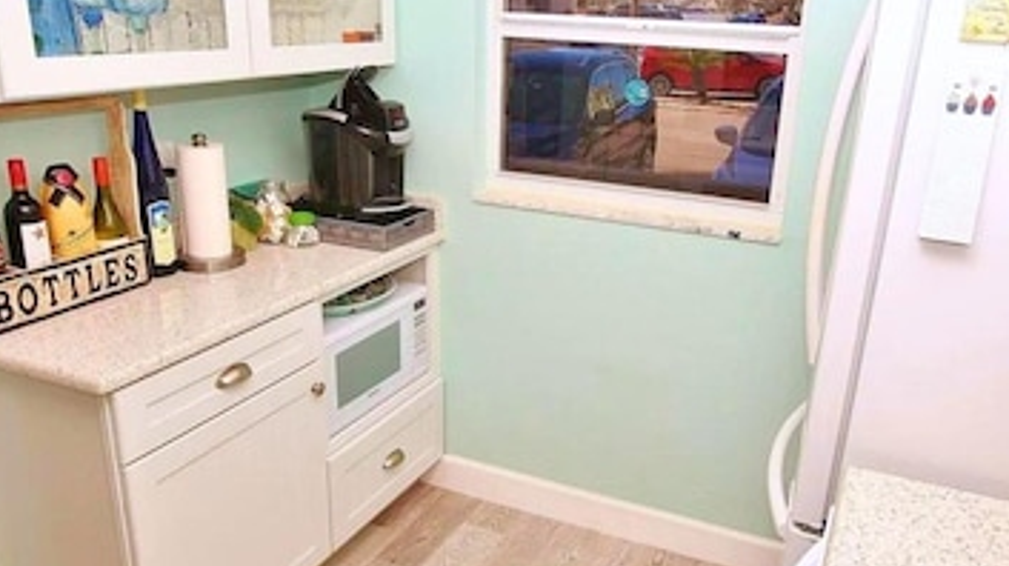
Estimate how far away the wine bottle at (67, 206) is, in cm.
174.2
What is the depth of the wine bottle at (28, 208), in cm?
166.4
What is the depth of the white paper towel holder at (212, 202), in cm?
197.9
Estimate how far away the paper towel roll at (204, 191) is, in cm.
194.5
